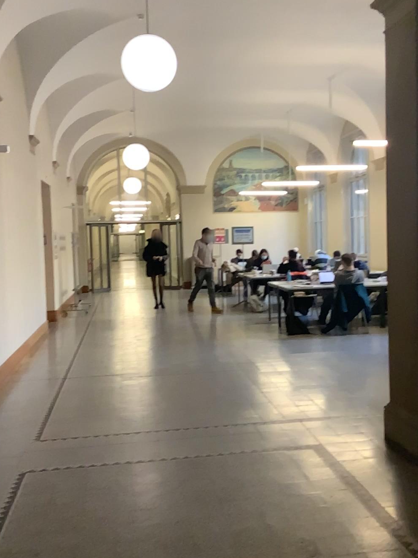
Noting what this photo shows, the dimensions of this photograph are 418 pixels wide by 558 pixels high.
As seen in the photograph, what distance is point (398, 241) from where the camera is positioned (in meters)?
4.78

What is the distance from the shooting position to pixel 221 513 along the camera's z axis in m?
3.79

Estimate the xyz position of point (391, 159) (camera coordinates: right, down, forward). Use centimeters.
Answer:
(133, -87, 479)

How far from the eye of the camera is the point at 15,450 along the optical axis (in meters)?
5.04

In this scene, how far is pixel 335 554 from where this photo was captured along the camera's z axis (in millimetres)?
3240

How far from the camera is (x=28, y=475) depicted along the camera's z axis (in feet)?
14.8

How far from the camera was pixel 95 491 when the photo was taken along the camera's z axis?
4.18 m

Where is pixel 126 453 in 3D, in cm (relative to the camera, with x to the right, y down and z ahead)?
(-59, 125, 487)

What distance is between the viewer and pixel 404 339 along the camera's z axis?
481cm

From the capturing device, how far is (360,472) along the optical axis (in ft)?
14.2

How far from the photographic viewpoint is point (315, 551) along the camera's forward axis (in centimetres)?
328

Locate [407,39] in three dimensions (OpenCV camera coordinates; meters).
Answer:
(1.37, -1.65, 4.53)
